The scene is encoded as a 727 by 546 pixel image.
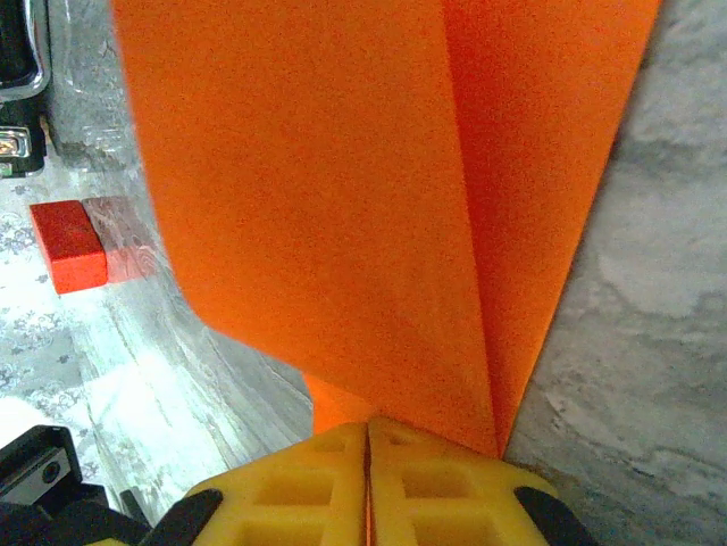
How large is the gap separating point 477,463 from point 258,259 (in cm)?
6.2

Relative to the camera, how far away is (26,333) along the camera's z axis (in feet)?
1.870

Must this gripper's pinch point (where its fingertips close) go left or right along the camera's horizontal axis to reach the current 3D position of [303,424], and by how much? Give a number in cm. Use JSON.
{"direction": "left", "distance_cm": 1.8}

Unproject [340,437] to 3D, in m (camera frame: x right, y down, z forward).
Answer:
(-0.005, 0.030, 0.082)

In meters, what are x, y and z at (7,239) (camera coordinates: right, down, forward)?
(-0.443, -0.042, 0.544)

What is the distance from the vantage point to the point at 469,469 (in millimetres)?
70

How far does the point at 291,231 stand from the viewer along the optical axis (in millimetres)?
92

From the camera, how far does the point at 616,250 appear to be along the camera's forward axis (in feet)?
0.171

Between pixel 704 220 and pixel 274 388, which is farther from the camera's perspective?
pixel 274 388

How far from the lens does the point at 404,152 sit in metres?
0.069

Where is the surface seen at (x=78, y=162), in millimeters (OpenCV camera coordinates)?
(-185, -72, 284)

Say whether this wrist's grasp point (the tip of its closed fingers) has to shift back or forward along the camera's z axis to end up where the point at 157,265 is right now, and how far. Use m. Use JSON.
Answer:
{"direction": "forward", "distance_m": 0.105}

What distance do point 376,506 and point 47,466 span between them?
0.119m

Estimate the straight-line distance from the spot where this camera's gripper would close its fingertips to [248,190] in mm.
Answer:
60

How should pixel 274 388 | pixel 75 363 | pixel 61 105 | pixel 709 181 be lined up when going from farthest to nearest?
pixel 75 363, pixel 61 105, pixel 274 388, pixel 709 181

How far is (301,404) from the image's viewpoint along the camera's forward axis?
0.122 m

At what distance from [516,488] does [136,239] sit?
0.683 ft

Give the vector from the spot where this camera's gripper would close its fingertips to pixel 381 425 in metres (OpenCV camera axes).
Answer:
(0.002, -0.006, -0.008)

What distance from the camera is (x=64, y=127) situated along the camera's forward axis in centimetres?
29.8

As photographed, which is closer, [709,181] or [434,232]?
[709,181]

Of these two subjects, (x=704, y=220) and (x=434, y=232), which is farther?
(x=434, y=232)

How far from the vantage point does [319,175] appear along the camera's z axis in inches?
3.24

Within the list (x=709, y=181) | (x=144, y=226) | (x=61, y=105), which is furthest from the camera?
(x=61, y=105)

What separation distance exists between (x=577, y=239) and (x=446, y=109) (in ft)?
0.082

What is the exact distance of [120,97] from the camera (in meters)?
0.185

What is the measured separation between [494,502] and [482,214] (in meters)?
0.040
